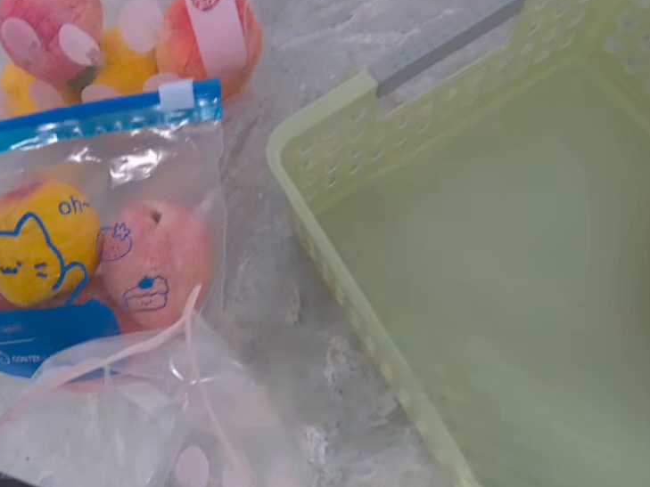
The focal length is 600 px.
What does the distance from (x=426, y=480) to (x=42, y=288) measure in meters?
0.23

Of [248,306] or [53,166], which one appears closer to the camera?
[53,166]

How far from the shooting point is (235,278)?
383 millimetres

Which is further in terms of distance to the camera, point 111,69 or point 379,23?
point 379,23

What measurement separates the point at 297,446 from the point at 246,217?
0.14 meters

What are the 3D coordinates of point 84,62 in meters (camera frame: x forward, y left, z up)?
(0.322, 0.134, 0.096)

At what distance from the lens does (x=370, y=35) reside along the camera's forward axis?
45.5 centimetres

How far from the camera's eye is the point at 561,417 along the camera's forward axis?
359 millimetres

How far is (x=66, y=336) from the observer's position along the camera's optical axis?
0.29 metres

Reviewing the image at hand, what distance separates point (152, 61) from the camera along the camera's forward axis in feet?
1.11

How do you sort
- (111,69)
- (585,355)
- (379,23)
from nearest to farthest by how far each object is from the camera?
(111,69) < (585,355) < (379,23)

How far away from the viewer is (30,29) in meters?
0.31

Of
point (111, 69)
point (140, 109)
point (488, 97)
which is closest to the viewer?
point (140, 109)

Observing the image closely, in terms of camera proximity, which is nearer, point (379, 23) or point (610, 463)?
point (610, 463)

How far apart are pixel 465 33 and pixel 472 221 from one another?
0.10m

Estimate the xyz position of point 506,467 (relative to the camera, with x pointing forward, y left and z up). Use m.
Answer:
(0.347, -0.089, -0.111)

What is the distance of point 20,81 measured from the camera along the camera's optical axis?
343mm

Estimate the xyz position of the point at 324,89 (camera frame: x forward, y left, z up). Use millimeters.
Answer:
(437, 6, 97)

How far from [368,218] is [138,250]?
16.2cm

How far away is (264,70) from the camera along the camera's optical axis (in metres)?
0.44

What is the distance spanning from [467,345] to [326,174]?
120 millimetres

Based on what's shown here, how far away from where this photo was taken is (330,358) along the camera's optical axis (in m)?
0.37

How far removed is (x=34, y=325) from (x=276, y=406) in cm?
14.8
